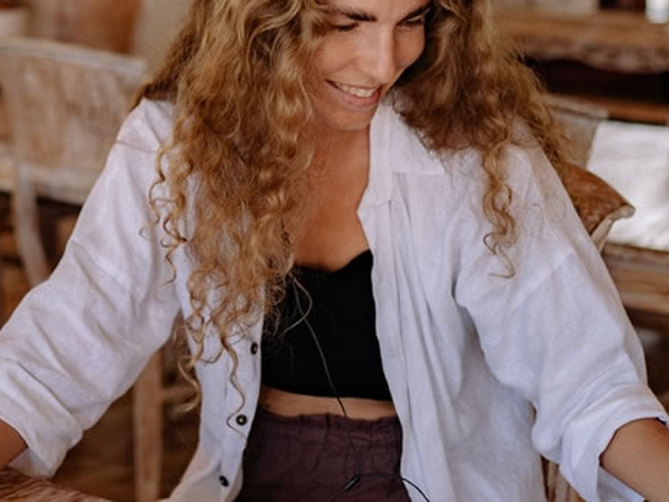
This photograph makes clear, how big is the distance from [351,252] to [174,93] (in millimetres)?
269

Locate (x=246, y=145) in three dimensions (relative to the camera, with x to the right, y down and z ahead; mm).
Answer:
(-93, -111, 1714)

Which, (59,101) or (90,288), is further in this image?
(59,101)

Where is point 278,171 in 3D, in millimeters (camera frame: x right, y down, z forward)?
(-60, -84, 1709)

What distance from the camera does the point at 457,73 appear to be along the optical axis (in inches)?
68.1

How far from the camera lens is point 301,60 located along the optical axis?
1670mm

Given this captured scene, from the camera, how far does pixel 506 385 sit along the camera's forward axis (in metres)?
1.71

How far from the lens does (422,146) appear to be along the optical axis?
172 cm

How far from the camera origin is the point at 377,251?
1708mm

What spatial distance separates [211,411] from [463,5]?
0.51 meters

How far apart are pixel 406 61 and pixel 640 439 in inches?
17.6

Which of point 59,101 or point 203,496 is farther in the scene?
point 59,101

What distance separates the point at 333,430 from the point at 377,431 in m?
0.05

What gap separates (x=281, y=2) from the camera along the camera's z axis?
1.64m

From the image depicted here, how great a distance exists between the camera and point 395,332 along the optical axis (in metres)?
1.70

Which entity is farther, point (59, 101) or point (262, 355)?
point (59, 101)

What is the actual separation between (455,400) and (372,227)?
20 centimetres

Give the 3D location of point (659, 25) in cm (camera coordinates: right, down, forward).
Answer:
(106, -74, 540)

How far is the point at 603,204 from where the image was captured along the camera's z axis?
182 cm

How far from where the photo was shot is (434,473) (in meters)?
1.69

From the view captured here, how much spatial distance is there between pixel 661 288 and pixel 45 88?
4.14 feet
